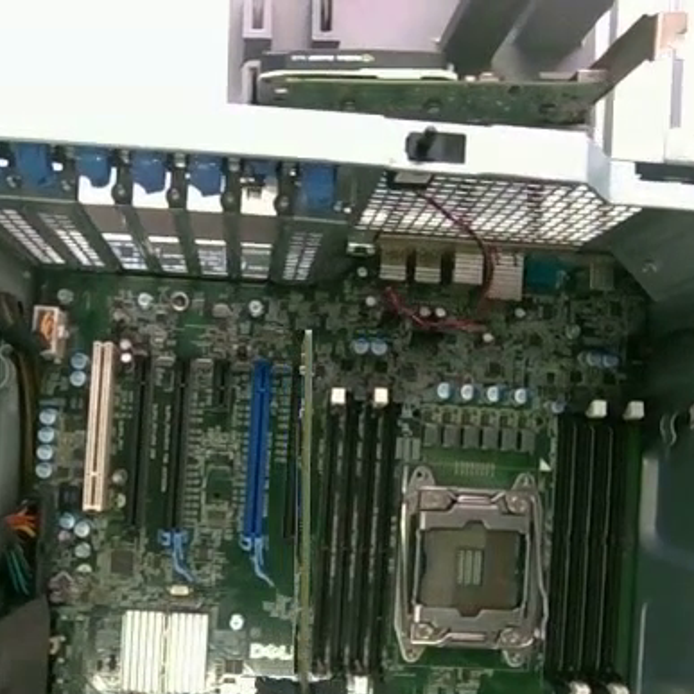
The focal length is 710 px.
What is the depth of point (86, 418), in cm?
36.8
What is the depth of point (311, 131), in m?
0.224
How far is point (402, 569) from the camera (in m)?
0.370
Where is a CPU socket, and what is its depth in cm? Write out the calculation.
Pixel: (470, 578)
Edge pixels: (469, 648), (475, 489)
Size in the image = sqrt((475 - 469)**2 + (648 - 489)**2) = 159 px
Real size ~ 8.4 cm
Distance from the camera = focal length * real size / size in the image = 710 * 8.4 / 159 = 37.5 cm
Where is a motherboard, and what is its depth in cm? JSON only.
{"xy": [363, 479], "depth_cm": 37.0}
